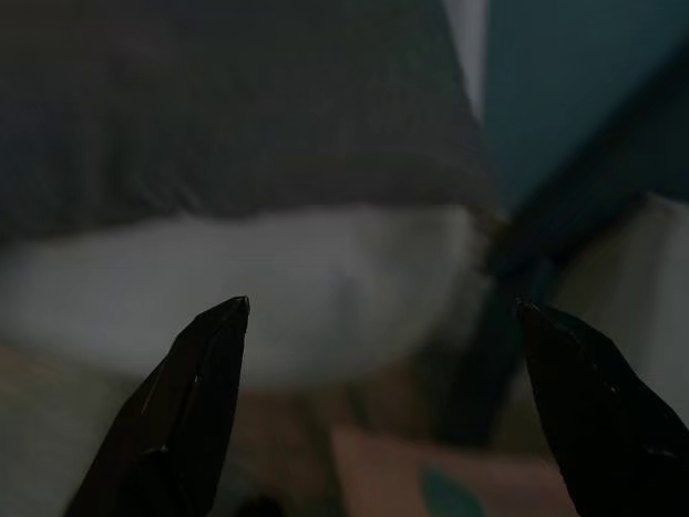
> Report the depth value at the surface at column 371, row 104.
26 cm
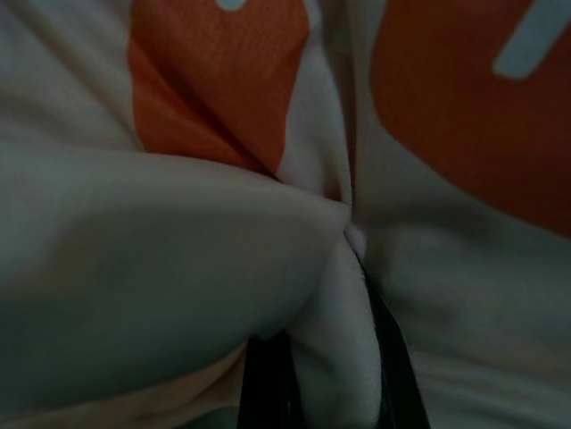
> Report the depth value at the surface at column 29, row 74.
7 cm
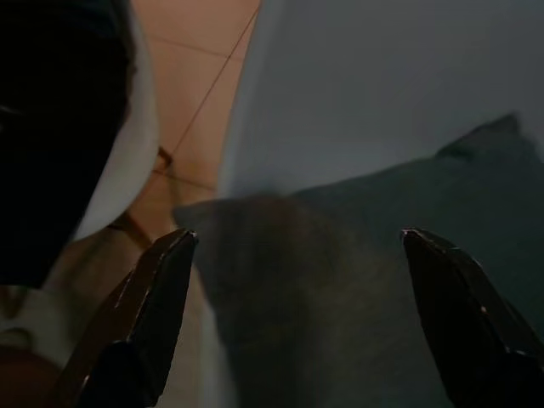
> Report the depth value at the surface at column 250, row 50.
32 cm
